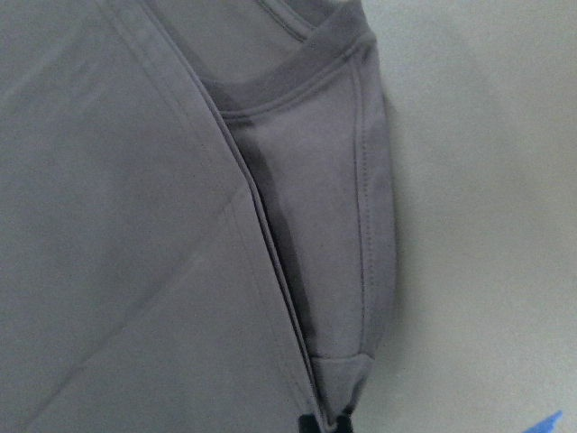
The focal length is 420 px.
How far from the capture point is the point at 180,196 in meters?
0.250

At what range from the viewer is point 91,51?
0.264m

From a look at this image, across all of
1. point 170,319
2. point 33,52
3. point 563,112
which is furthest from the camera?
point 33,52

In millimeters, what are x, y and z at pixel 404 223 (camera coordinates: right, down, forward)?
(62, 4, 225)

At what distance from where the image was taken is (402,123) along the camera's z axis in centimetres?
22.5

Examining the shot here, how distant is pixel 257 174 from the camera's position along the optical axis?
0.235 metres

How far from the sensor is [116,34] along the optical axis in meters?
0.261

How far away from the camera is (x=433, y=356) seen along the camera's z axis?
0.224 m

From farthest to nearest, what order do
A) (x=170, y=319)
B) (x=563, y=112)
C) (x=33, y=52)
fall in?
(x=33, y=52), (x=170, y=319), (x=563, y=112)

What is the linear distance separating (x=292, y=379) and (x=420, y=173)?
125 mm

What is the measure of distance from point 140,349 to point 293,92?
177 mm

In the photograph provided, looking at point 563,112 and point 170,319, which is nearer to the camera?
point 563,112

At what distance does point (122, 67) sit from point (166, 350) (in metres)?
0.176

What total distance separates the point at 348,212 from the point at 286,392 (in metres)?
0.096

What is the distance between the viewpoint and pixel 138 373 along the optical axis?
25.2 centimetres

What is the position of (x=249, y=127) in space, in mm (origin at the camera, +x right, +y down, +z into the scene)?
(-23, -50, 238)

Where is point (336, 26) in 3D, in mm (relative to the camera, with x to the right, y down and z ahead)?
(25, -101, 223)

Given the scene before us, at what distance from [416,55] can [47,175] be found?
0.238 metres

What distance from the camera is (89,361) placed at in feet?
0.858

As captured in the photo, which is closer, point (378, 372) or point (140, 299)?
point (378, 372)

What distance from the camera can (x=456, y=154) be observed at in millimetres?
220

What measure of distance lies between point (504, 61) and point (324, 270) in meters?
0.142

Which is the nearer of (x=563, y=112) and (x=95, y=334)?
(x=563, y=112)
